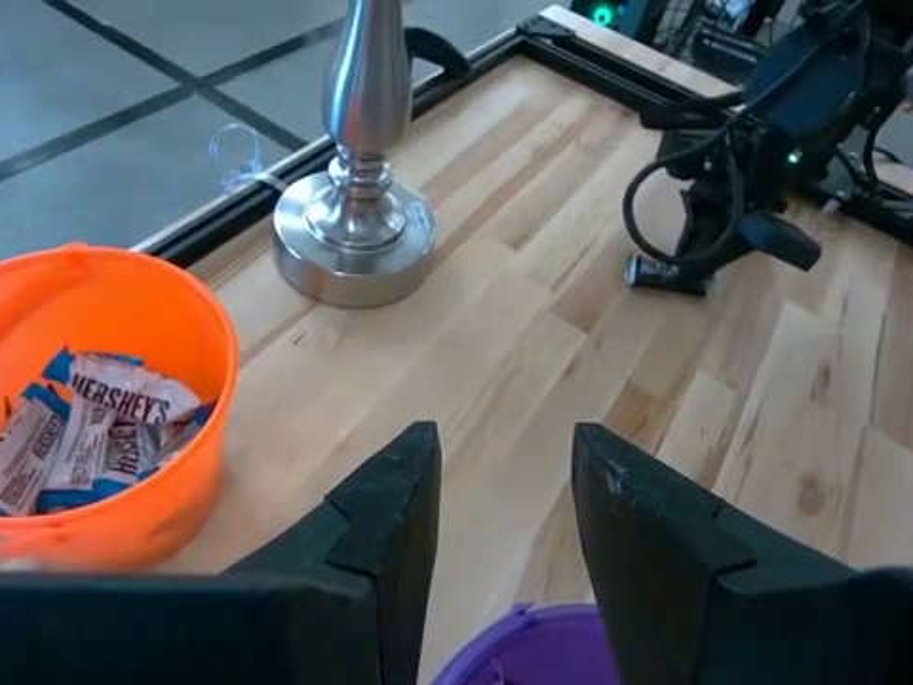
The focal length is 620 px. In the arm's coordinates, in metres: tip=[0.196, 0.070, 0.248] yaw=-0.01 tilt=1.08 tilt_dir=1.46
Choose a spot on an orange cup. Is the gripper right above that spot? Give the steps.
Orange cup: pixel (86, 297)
Where the gripper would land: below the picture
Gap right in the picture: about -0.182 m
Gap up in the picture: about 0.177 m
Picture right, in the arm's axes = (cos(yaw), sin(yaw)) = (cos(-0.01), sin(-0.01)) = (1.000, -0.010)
Picture up, in the arm's axes = (-sin(yaw), cos(yaw)) = (0.010, 1.000)
Move = gap right * picture right + gap up * picture up = -0.182 * (1.000, -0.010) + 0.177 * (0.010, 1.000) = (-0.180, 0.179) m
New position = tip + move = (0.196, 0.070) + (-0.180, 0.179) = (0.016, 0.249) m
Length of the move = sqrt((-0.180)^2 + 0.179^2) = 0.254 m
Lined up (within 0.02 m)? 0.254 >= 0.02, so no
